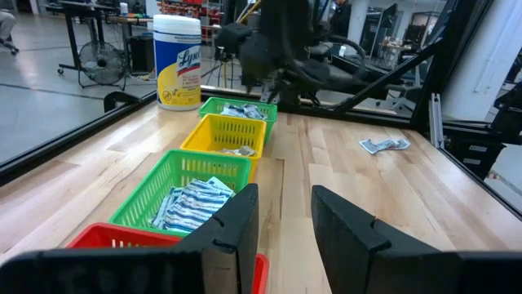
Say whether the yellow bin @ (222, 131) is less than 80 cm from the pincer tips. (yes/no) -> yes
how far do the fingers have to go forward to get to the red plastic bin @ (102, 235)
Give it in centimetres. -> approximately 9.2 cm
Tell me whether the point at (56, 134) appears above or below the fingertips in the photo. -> above
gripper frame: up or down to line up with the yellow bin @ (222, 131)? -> down
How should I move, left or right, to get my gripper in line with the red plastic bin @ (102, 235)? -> left
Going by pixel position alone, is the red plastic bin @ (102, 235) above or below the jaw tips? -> below
